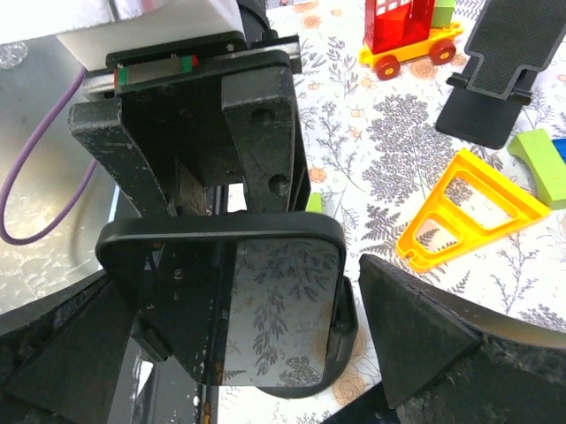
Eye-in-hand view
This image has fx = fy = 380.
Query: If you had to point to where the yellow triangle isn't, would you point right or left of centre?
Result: left
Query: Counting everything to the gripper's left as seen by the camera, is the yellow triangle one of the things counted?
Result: no
